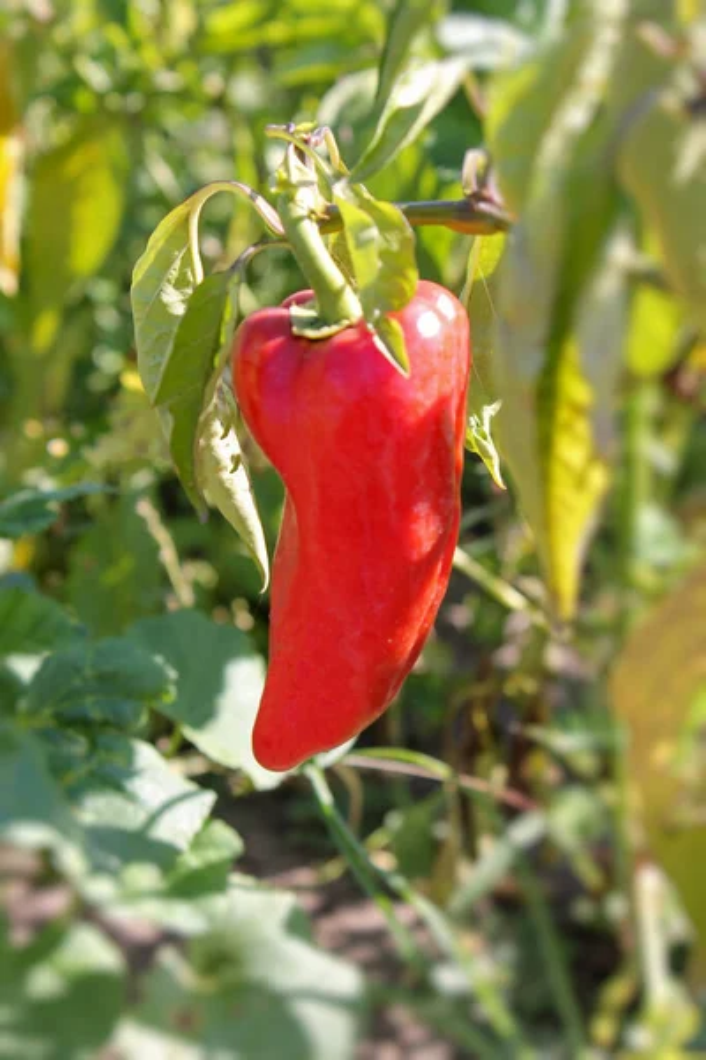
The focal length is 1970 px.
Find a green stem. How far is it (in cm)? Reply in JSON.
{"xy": [417, 905], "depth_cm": 68.7}
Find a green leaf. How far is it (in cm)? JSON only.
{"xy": [558, 416], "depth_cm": 40.7}
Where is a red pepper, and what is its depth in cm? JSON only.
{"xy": [353, 511], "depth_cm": 49.2}
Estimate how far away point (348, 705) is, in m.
0.508
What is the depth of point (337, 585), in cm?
49.8
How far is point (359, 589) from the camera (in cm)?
49.8
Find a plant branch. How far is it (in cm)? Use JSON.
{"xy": [442, 216], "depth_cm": 50.2}
